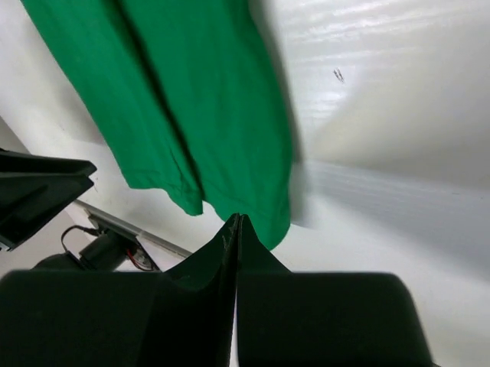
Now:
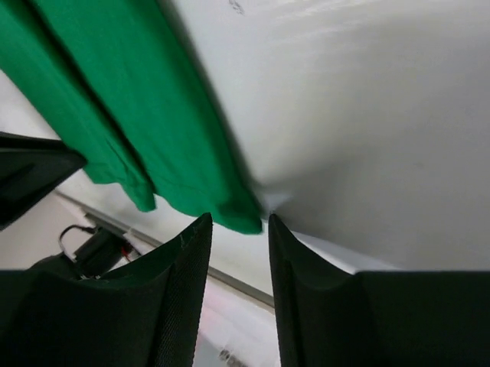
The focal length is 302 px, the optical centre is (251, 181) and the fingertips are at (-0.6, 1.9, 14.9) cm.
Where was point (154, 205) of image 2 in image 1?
[201, 210]
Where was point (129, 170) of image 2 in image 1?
[184, 179]
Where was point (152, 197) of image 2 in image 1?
[201, 203]
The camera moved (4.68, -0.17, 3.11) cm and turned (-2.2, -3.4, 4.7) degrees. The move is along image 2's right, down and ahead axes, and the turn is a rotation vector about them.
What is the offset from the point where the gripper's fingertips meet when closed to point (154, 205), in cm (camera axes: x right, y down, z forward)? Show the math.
In image 1: (201, 210)
Lens distortion: small
Corrected for the turn = (201, 210) rotated by (2.2, 3.4, -4.7) degrees = (221, 201)
Shift in x = 221 − 154 = 67 px
Pixels from centre = 221 − 251 = -30 px
Depth = (focal length × move right − pixels from centre × move ahead) ÷ shift = (302 × 4.68 − (-30) × 3.11) ÷ 67 = (1413.36 − (-93.3)) ÷ 67 = 1506.66 ÷ 67 = 22.5 cm
Right of the camera = (x − centre x) × depth ÷ focal length = (154 − 251) × 22.5 ÷ 302 = -7.2 cm
Down from the camera = (y − centre y) × depth ÷ focal length = (205 − 181) × 22.5 ÷ 302 = 1.8 cm
Offset = (right, down, depth) − fingertips = (-7.2, 1.8, 22.5) − (-0.6, 1.9, 14.9) = (-6.6, -0.1, 7.6) cm
Would closing now pinch that exact spot? no
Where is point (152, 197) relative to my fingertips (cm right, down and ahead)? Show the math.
In image 1: (201, 203)
Lens distortion: small
Corrected for the turn = (201, 203) rotated by (2.2, 3.4, -4.7) degrees = (221, 195)
Shift in x = 221 − 152 = 69 px
Pixels from centre = 221 − 251 = -30 px
Depth = (focal length × move right − pixels from centre × move ahead) ÷ shift = (302 × 4.68 − (-30) × 3.11) ÷ 69 = (1413.36 − (-93.3)) ÷ 69 = 1506.66 ÷ 69 = 21.8 cm
Right of the camera = (x − centre x) × depth ÷ focal length = (152 − 251) × 21.8 ÷ 302 = -7.1 cm
Down from the camera = (y − centre y) × depth ÷ focal length = (197 − 181) × 21.8 ÷ 302 = 1.2 cm
Offset = (right, down, depth) − fingertips = (-7.1, 1.2, 21.8) − (-0.6, 1.9, 14.9) = (-6.5, -0.7, 6.9) cm
Would closing now pinch that exact spot? no
